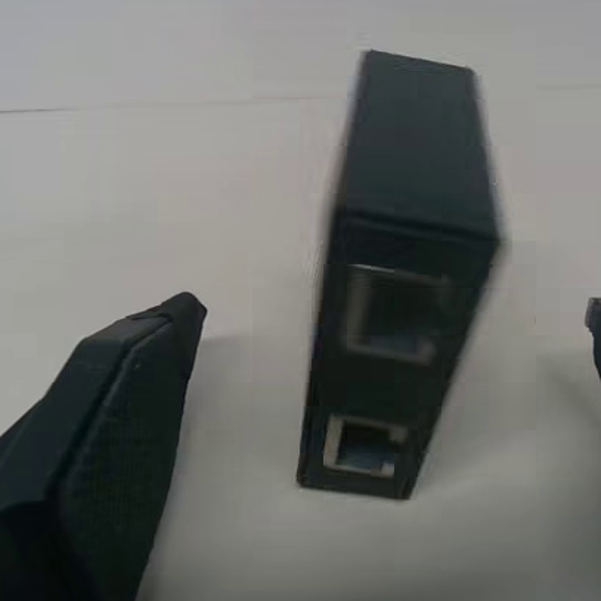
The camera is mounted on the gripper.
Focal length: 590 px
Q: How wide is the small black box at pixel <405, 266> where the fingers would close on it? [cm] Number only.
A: 2.0
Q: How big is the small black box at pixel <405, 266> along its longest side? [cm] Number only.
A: 7.3
